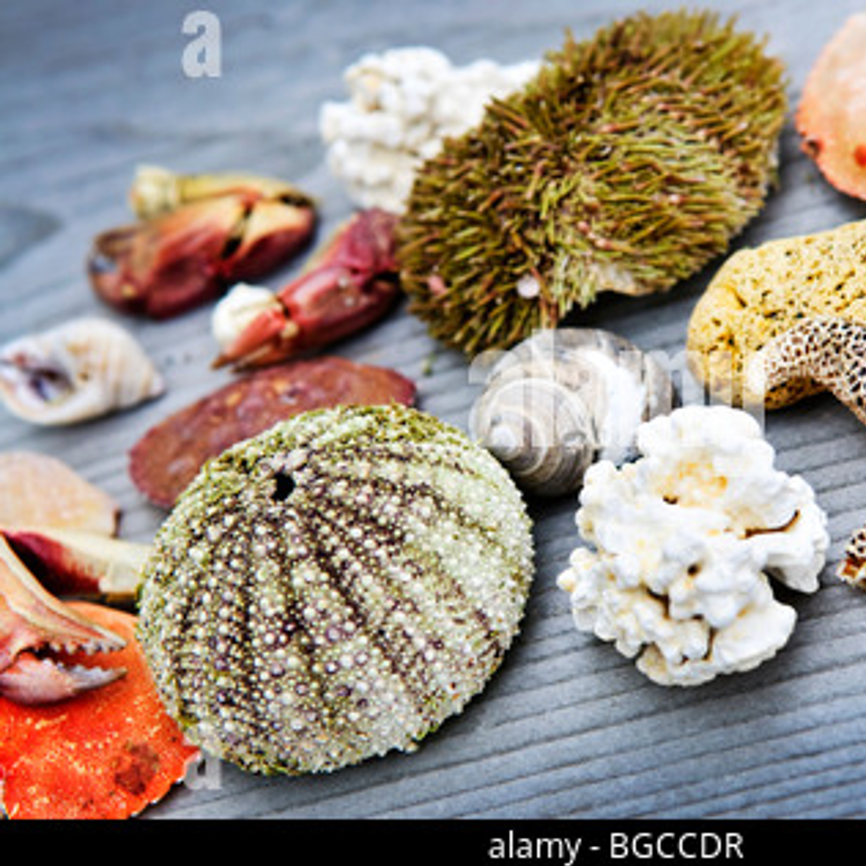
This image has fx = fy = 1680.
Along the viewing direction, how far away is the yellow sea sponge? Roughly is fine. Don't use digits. Twenty-two centimetres
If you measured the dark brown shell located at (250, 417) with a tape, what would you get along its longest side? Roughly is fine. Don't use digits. Four centimetres
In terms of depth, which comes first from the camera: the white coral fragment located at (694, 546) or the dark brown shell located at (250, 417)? The white coral fragment
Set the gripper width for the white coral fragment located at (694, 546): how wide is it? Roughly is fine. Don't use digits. Three centimetres
